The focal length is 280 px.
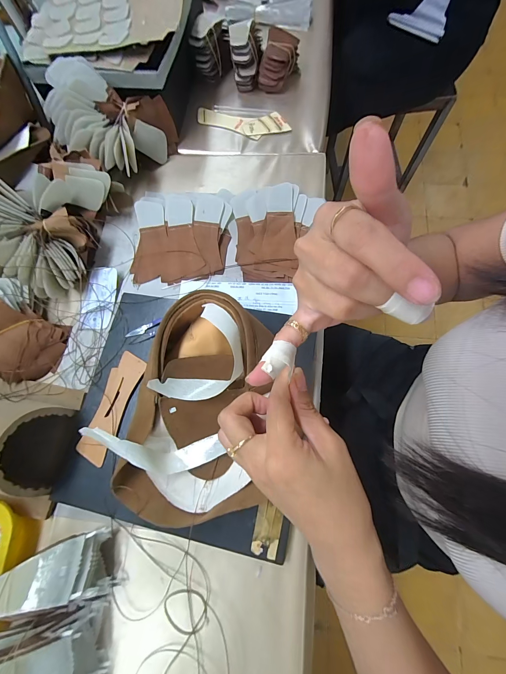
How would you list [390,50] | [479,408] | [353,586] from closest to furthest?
[353,586], [479,408], [390,50]

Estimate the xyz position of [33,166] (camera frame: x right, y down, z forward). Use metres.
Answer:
(-0.349, -0.270, 0.451)

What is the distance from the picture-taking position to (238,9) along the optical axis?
2.058 feet

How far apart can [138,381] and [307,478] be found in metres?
0.295

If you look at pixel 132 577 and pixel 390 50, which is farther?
pixel 390 50

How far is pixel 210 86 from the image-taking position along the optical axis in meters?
0.607

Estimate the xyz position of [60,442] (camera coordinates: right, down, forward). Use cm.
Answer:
(-26.6, 14.6, 39.2)

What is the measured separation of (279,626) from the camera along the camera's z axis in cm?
33.9

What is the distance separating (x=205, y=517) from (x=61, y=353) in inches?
12.78

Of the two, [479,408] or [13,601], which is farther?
[13,601]

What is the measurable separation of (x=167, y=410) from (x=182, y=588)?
0.220 meters

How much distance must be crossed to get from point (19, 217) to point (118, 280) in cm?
15.9

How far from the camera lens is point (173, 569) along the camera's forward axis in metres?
0.353

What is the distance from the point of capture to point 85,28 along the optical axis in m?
0.471

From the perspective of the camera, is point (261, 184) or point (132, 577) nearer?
point (132, 577)

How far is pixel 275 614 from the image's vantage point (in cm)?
34.4

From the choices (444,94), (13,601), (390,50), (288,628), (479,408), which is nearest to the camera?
(479,408)

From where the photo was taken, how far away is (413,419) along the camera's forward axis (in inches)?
13.54

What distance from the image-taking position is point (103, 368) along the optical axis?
1.344 feet

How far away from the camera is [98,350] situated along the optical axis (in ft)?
1.442

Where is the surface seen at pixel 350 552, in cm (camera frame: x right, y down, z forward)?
(6.0, 13.3, 17.6)

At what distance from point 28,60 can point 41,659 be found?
32.48 inches

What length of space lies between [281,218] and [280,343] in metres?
0.350
